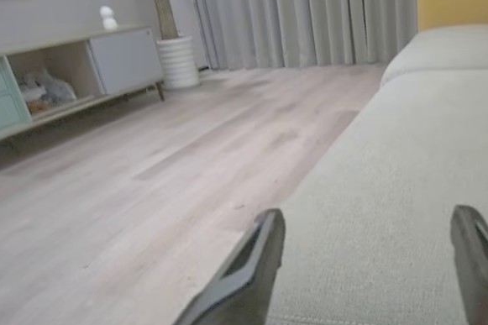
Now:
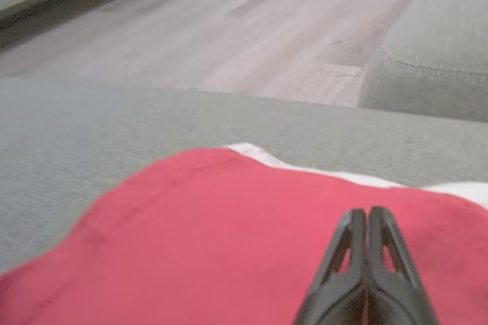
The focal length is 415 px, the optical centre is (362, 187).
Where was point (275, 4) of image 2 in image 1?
[185, 166]
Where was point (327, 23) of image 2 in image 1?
[232, 185]
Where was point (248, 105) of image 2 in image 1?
out of view
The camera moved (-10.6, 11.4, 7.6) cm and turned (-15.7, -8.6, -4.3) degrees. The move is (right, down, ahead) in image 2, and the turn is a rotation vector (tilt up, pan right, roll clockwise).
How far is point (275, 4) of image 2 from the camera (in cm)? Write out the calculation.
Match in image 1: (185, 166)
Lens distortion: small
Corrected for the turn = (185, 166) rotated by (15.7, 8.6, 4.3) degrees = (254, 40)
Parallax in y = 40 - 4 = 36 px
Pixels from centre = 40 - 187 = -147 px
Depth = (focal length * move down - pixels from centre * move ahead) / parallax = (415 * 11.4 - (-147) * 7.6) / 36 = (4731 - (-1117.2)) / 36 = 5848.2 / 36 = 162.4 cm
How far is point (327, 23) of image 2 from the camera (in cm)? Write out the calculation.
Match in image 1: (232, 185)
Lens distortion: small
Corrected for the turn = (232, 185) rotated by (15.7, 8.6, 4.3) degrees = (299, 63)
Parallax in y = 63 - 23 = 40 px
Pixels from centre = 63 - 187 = -124 px
Depth = (focal length * move down - pixels from centre * move ahead) / parallax = (415 * 11.4 - (-124) * 7.6) / 40 = (4731 - (-942.4)) / 40 = 5673.4 / 40 = 141.8 cm
